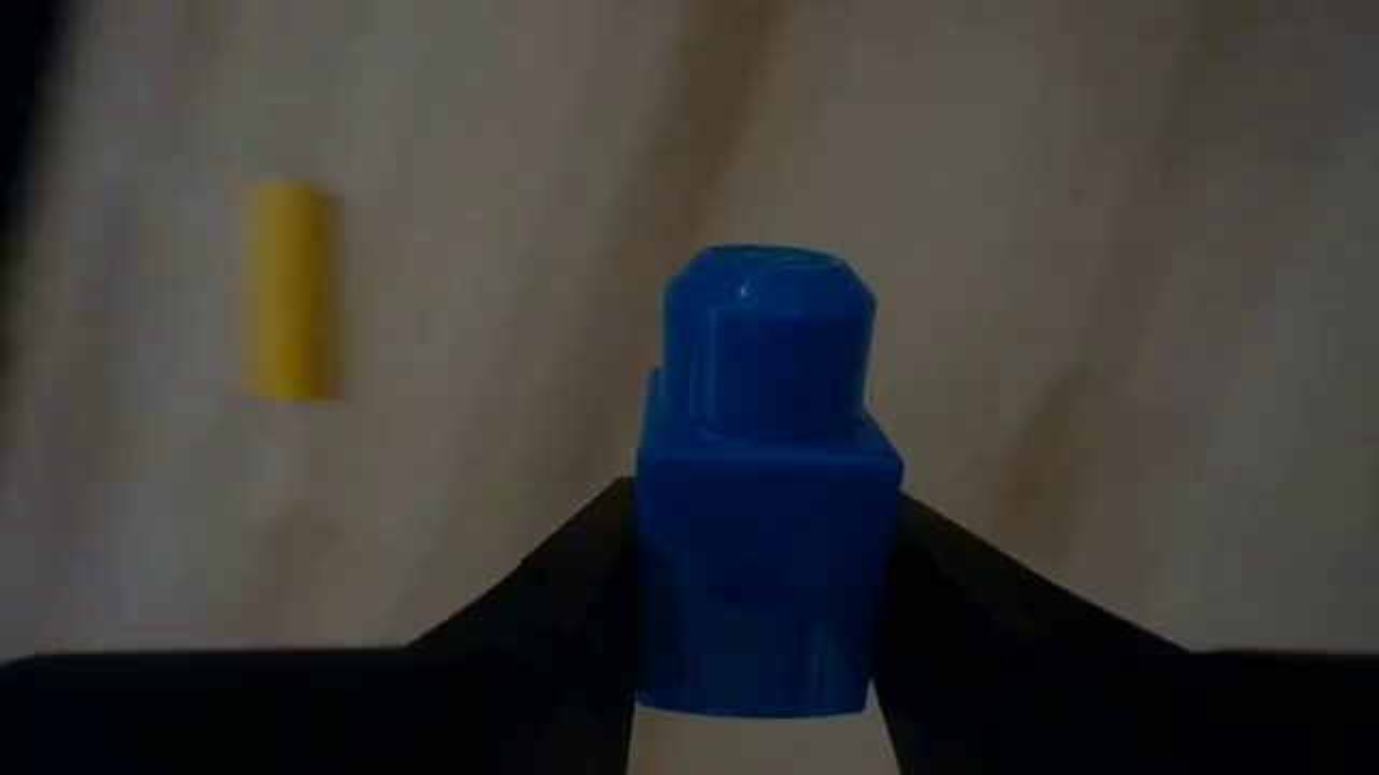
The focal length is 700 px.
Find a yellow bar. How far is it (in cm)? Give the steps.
Position in the image: (289, 289)
Opposite edges: (290, 179), (294, 399)
Size in pixels = sqrt((294 - 290)**2 + (399 - 179)**2) = 220 px
Physical size ~ 7.6 cm
Distance from the camera = focal length * physical size / size in pixels = 700 * 7.6 / 220 = 24.2 cm
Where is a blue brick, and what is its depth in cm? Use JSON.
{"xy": [768, 506], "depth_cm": 8.2}
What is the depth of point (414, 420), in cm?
24.5
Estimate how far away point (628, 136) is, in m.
0.226
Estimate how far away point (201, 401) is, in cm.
26.5
